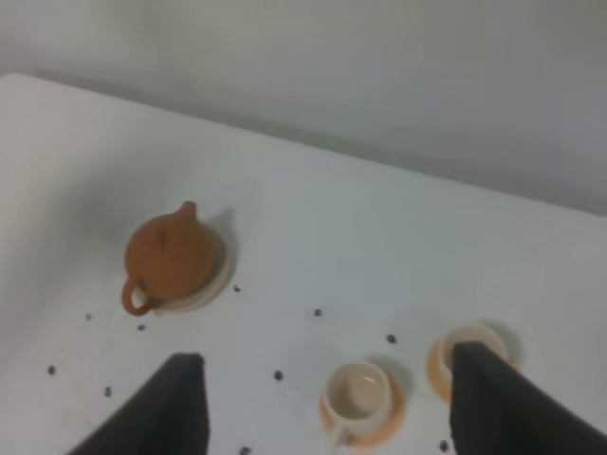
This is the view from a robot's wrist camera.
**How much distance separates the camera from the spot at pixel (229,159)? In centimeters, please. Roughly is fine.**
Along the camera's viewing axis, the spot at pixel (229,159) is 72 centimeters out.

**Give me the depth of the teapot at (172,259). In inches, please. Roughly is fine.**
The distance between the lens and the teapot at (172,259) is 22 inches.

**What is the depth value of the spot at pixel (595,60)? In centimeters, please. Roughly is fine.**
The camera sees the spot at pixel (595,60) at a depth of 49 centimeters.

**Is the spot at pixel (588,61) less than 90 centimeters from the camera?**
yes

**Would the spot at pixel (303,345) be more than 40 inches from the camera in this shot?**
no

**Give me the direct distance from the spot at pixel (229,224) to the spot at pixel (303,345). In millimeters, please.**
The segment joining the spot at pixel (229,224) and the spot at pixel (303,345) has a length of 181 millimeters.

